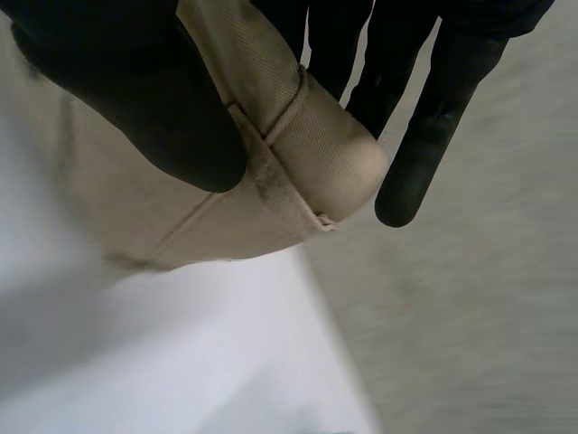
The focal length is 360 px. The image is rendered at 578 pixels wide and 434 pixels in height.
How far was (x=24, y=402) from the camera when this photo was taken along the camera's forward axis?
0.733 ft

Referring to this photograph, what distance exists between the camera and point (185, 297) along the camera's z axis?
0.379m

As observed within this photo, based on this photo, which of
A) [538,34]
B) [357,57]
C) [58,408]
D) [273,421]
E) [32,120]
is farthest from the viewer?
[357,57]

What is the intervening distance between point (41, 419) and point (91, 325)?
70 mm

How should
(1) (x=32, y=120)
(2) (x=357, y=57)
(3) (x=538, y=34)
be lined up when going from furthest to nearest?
(2) (x=357, y=57)
(3) (x=538, y=34)
(1) (x=32, y=120)

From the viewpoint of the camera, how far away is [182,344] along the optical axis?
0.347 m

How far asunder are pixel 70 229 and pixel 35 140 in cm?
8.5

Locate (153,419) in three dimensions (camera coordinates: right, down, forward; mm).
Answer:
(-108, 167, 288)

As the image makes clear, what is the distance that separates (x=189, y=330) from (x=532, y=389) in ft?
1.784

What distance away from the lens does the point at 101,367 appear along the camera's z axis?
10.71 inches

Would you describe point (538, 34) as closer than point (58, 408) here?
No

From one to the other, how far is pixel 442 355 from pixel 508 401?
0.374 feet

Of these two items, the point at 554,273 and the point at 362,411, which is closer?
the point at 554,273

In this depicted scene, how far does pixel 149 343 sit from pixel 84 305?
0.220ft

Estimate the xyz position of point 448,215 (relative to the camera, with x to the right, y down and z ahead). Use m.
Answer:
(0.269, 0.003, 0.587)

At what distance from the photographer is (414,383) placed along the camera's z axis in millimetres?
625

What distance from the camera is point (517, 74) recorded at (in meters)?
0.538

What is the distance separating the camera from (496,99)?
1.806 feet

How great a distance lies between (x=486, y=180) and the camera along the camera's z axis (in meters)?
0.562

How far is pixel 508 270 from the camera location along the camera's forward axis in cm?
55.7

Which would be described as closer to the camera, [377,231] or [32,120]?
[32,120]

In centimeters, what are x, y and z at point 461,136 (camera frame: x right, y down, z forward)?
(28.4, -12.6, 57.2)

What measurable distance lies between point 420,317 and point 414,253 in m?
0.112
